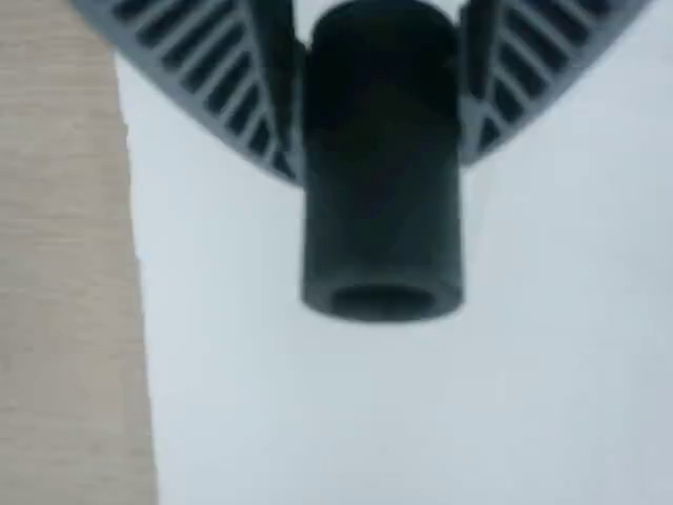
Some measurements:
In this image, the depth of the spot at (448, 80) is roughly 65 mm.
